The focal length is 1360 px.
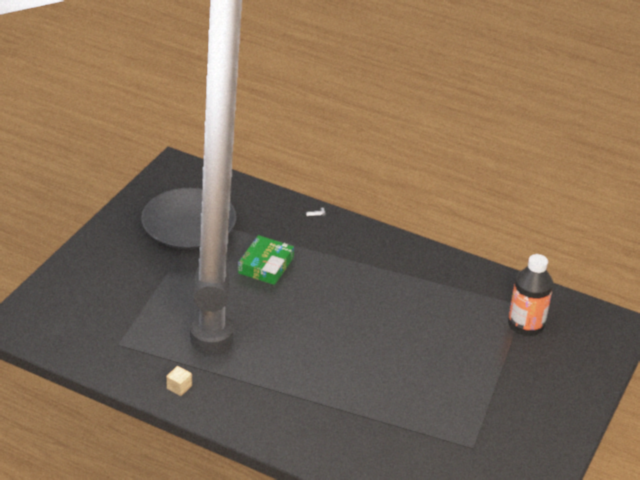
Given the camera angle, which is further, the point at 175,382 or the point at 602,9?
the point at 602,9

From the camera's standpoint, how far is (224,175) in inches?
80.05

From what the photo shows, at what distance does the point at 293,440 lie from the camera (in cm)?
211.5

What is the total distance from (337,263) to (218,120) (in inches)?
21.74

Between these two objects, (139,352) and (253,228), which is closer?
(139,352)

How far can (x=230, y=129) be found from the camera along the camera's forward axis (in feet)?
6.51

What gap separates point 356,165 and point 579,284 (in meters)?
0.81

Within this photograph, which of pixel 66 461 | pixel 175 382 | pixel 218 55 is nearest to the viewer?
pixel 218 55

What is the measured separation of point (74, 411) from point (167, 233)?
104.7cm

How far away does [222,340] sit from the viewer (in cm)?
223.4

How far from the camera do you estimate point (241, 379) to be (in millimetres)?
2209

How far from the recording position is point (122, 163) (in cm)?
416.7

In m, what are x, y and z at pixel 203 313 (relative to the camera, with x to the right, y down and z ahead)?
(-0.190, 0.120, 2.214)

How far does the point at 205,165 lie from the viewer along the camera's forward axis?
79.97 inches

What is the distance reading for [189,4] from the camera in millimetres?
4920

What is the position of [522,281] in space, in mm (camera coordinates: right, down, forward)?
(337, 69, 2263)

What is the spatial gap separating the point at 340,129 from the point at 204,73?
544mm
